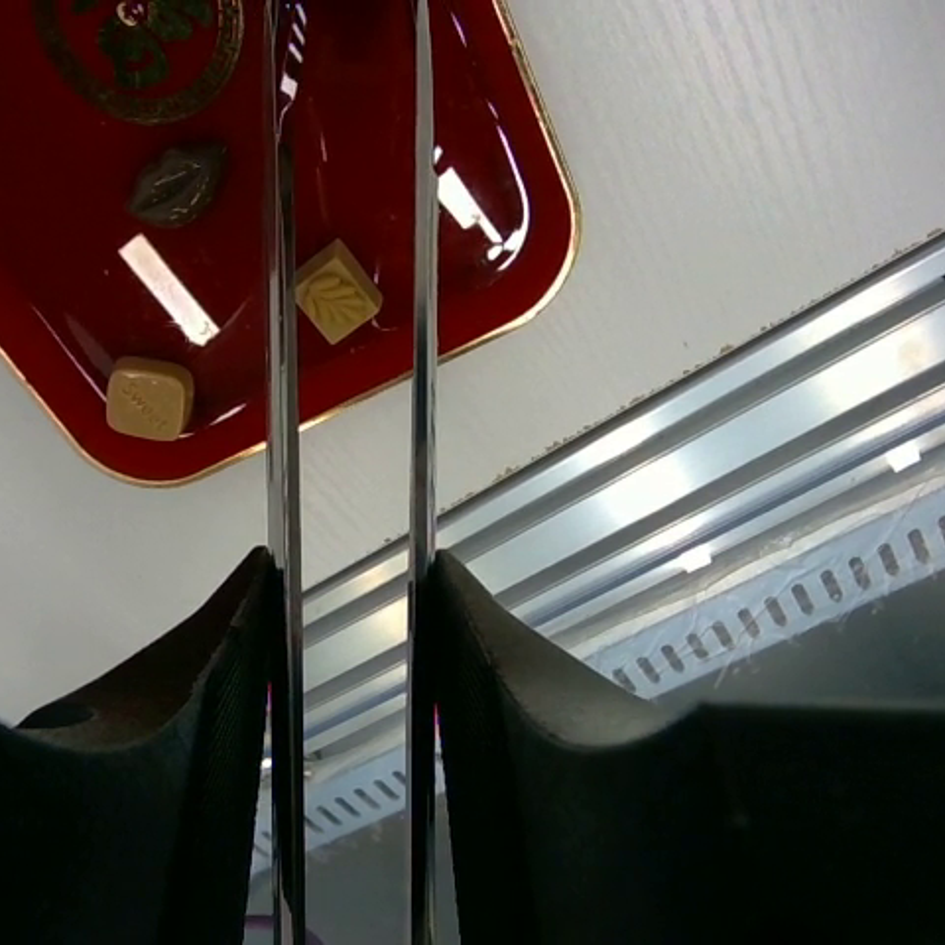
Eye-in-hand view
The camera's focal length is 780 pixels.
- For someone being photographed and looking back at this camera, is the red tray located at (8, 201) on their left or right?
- right
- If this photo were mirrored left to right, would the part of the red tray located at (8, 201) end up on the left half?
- no
